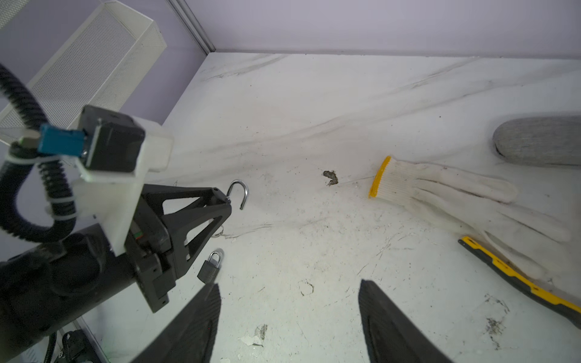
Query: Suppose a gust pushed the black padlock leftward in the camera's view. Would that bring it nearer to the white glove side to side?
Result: no
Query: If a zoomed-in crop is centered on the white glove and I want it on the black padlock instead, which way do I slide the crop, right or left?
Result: left
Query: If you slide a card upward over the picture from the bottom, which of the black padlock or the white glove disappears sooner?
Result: the black padlock
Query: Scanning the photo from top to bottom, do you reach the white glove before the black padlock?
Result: yes
